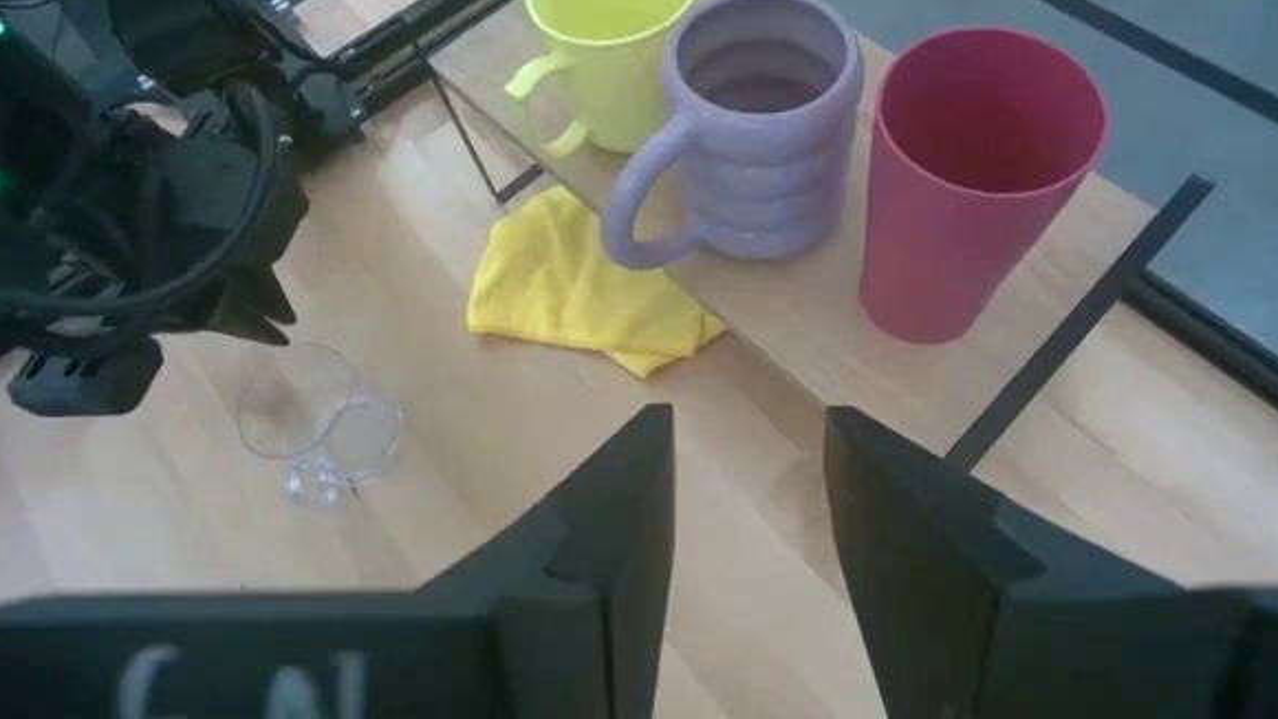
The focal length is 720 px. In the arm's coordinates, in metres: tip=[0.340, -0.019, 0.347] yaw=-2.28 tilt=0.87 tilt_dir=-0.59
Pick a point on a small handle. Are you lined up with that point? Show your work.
Small handle: at (549, 65)
Going straight down, the gripper lands at: (805, 646)
Offset right in the image ≈ -0.103 m
Offset up in the image ≈ 0.238 m
Image right, in the arm's axes = (cos(yaw), sin(yaw)) = (cos(-2.28), sin(-2.28)) = (-0.651, -0.759)
Image up, in the arm's axes = (-sin(yaw), cos(yaw)) = (0.759, -0.651)
Move = offset right × image right + offset up × image up = -0.103 × (-0.651, -0.759) + 0.238 × (0.759, -0.651) = (0.248, -0.077) m
Goal = tip + move = (0.340, -0.019) + (0.248, -0.077) = (0.588, -0.096) m
Length of the move = √(0.248² + (-0.077)²) = 0.260 m
Lined up (within 0.02 m)? 0.260 ≥ 0.02, so no
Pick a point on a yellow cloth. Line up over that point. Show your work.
Yellow cloth: at (554, 296)
Going straight down, the gripper lands at: (805, 646)
Offset right in the image ≈ -0.168 m
Offset up in the image ≈ 0.234 m
Image right, in the arm's axes = (cos(yaw), sin(yaw)) = (cos(-2.28), sin(-2.28)) = (-0.651, -0.759)
Image up, in the arm's axes = (-sin(yaw), cos(yaw)) = (0.759, -0.651)
Move = offset right × image right + offset up × image up = -0.168 × (-0.651, -0.759) + 0.234 × (0.759, -0.651) = (0.287, -0.025) m
Goal = tip + move = (0.340, -0.019) + (0.287, -0.025) = (0.627, -0.044) m
Length of the move = √(0.287² + (-0.025)²) = 0.288 m
Lined up already (within 0.02 m)? 0.288 ≥ 0.02, so no
